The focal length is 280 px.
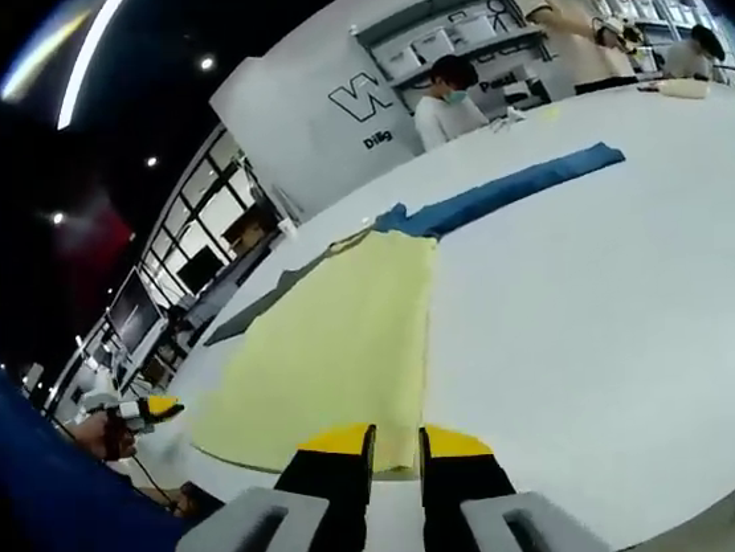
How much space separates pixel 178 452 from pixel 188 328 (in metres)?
3.139

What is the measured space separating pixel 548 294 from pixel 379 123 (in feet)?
9.311

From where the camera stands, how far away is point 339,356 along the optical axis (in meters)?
0.256

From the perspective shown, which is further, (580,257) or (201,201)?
(201,201)

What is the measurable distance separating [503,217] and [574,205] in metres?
0.085

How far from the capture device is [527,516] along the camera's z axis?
0.042m

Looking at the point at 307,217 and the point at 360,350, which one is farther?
the point at 307,217

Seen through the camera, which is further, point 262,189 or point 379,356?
point 262,189

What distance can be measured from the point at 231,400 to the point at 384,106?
111.61 inches

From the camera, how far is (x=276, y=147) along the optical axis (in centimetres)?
272.4

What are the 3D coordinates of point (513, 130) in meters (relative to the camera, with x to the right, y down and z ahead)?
(0.397, -0.423, 0.637)

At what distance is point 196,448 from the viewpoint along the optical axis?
0.914 ft

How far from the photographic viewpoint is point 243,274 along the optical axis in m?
2.478

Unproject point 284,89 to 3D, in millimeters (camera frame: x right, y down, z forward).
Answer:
(-916, -1998, 2411)

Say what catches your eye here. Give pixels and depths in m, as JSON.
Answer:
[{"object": "blue strip", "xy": [517, 185], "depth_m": 0.310}]

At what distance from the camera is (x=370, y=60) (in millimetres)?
2173

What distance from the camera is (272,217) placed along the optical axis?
9.352 feet

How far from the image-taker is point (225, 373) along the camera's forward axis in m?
0.399
